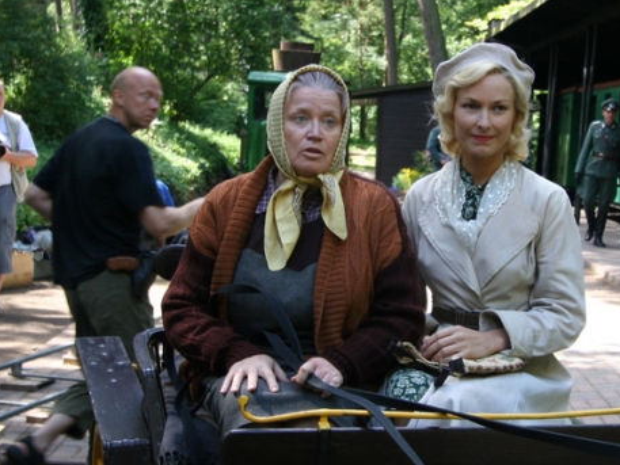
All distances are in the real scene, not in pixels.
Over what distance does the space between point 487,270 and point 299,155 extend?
0.63m

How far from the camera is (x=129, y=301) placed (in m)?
5.07

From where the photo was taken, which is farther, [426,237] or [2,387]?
[2,387]

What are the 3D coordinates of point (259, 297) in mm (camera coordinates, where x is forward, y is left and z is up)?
(3054, 134, -177)

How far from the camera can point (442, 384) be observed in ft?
9.67

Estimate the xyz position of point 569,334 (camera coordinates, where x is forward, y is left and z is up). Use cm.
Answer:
(309, -73, -29)

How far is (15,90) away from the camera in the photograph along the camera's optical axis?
19926mm

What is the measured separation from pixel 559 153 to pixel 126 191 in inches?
884

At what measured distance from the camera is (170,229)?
501cm

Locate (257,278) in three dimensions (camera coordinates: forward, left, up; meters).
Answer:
(3.06, 0.14, -0.13)

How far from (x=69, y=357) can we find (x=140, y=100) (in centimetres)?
196

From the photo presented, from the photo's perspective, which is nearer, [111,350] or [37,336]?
[111,350]

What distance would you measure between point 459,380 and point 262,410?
65 centimetres

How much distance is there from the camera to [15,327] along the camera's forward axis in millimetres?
9234

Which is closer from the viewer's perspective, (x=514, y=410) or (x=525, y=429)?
(x=525, y=429)

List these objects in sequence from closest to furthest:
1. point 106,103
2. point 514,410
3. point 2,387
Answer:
point 514,410 < point 2,387 < point 106,103

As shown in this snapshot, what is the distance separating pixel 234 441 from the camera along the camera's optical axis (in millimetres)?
2045

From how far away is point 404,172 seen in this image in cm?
1944

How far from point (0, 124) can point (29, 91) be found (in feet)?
36.1

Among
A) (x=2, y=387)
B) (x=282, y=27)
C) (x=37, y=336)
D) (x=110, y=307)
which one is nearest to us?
(x=110, y=307)

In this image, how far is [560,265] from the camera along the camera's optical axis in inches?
124

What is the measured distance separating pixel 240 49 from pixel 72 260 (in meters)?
27.2

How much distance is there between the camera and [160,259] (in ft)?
13.1
